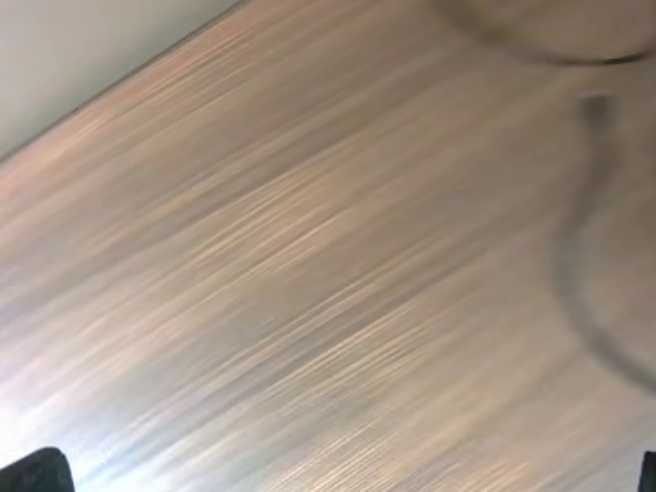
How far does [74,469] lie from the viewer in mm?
376

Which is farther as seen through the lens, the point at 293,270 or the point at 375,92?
the point at 375,92

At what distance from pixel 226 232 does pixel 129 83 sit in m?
0.139

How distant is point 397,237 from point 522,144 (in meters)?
0.105

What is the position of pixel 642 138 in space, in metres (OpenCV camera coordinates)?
(0.207, -0.071, 0.381)

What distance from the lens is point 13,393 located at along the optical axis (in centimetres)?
39.5

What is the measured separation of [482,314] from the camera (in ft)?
1.201

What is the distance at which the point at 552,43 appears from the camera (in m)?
0.408

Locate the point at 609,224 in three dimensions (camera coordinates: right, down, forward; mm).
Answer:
(180, -14, 369)

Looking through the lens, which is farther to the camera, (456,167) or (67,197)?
(67,197)

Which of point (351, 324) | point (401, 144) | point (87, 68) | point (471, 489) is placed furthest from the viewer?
point (87, 68)

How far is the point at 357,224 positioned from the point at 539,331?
133 mm

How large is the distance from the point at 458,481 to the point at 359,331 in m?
0.107

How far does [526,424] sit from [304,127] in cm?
24.2

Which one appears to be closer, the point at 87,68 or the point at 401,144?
the point at 401,144

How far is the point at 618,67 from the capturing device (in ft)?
1.302

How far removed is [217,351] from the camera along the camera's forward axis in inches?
15.09

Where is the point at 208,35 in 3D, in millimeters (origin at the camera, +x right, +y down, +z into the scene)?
(-87, -154, 447)

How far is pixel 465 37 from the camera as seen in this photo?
1.372ft

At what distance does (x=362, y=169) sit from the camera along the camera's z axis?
40.2 centimetres

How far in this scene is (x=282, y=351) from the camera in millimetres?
377

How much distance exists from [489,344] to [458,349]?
0.064ft

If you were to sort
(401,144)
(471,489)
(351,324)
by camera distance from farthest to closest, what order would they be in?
(401,144)
(351,324)
(471,489)
